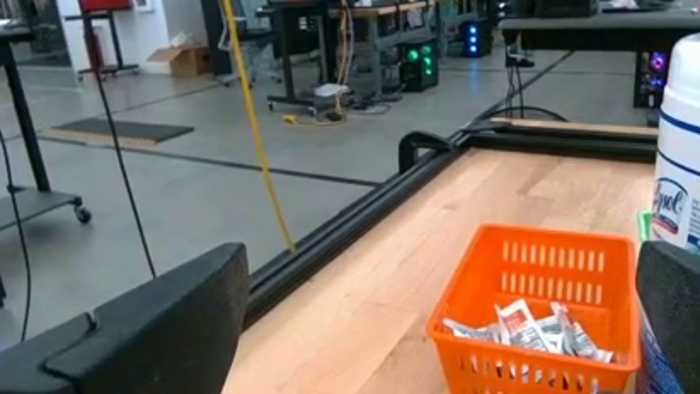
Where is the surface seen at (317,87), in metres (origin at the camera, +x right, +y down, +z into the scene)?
(-0.217, -0.749, 3.774)

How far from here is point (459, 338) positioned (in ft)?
1.009

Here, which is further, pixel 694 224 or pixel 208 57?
pixel 208 57

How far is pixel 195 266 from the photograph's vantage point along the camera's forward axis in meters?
0.096

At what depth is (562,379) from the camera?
289mm

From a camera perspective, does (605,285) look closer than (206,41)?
Yes

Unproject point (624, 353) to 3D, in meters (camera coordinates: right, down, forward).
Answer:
(0.162, 0.093, 0.319)

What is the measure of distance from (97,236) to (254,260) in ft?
2.489

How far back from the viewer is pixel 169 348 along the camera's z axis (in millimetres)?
81

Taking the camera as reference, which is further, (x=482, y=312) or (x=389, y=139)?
(x=389, y=139)

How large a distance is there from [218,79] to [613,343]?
4871 mm

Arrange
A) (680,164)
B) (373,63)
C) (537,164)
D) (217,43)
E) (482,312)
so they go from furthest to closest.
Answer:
(217,43) > (373,63) > (537,164) > (482,312) > (680,164)

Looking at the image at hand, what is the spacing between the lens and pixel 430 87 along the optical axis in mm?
4070

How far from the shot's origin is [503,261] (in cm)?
40.8

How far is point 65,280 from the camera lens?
6.410 feet

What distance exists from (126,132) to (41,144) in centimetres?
56.6

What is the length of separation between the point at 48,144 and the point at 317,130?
1779mm

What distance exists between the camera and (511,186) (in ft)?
2.064

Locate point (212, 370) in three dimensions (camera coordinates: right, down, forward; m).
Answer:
(-0.022, 0.028, 0.094)

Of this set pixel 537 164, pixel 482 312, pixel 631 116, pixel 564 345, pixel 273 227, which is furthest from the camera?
pixel 631 116

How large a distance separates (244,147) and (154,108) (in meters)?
1.417

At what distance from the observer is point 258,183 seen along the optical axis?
2.600m

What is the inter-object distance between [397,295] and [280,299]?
0.097 meters
